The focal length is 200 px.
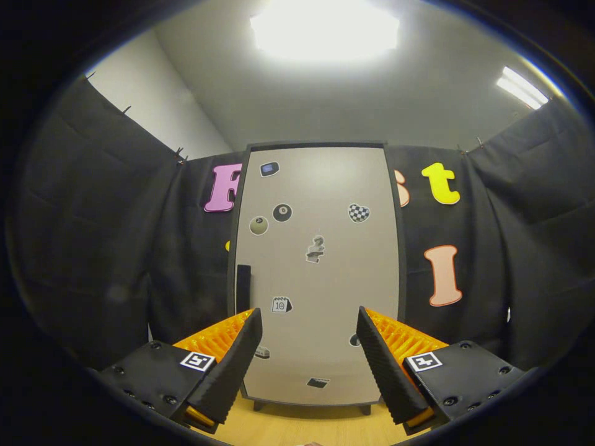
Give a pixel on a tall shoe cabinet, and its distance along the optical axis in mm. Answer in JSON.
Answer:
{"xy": [316, 273], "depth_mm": 399}

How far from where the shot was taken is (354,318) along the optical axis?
35.5 cm

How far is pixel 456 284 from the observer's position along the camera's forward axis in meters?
0.662

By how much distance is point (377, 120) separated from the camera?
2078mm

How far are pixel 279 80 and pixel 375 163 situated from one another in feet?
6.980

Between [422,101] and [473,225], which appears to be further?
[422,101]

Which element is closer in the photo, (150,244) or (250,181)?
(250,181)

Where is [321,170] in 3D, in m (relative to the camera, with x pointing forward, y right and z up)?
(0.471, 0.055, 0.147)

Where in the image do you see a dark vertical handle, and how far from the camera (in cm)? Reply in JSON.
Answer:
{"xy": [243, 288], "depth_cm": 39.7}

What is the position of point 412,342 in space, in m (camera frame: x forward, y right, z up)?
(0.080, 0.062, -0.076)

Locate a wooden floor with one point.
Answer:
(310, 427)

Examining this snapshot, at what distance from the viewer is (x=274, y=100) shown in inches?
81.11

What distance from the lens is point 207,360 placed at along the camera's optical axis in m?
0.063

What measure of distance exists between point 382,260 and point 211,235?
2.905ft

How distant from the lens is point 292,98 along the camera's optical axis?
78.58 inches

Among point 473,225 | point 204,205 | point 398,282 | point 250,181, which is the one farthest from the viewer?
point 204,205

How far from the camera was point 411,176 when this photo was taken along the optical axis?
35.01 inches

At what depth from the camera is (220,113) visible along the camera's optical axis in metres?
2.316

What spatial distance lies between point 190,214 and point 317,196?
0.911 meters

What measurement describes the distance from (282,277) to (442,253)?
2.468ft
